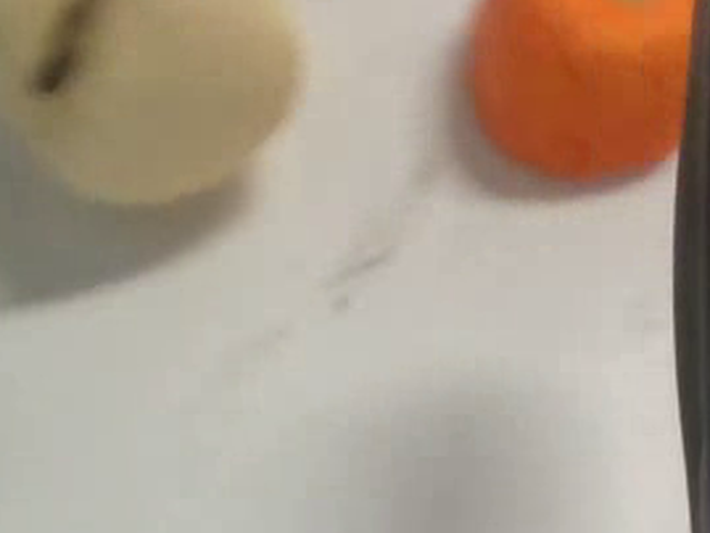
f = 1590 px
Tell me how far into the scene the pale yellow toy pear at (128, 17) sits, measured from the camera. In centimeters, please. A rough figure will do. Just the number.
32
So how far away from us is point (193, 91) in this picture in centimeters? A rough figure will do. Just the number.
34
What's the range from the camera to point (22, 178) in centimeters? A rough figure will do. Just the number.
39
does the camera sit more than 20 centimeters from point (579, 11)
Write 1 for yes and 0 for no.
1
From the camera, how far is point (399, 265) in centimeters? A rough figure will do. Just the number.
39
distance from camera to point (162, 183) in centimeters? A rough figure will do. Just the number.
36
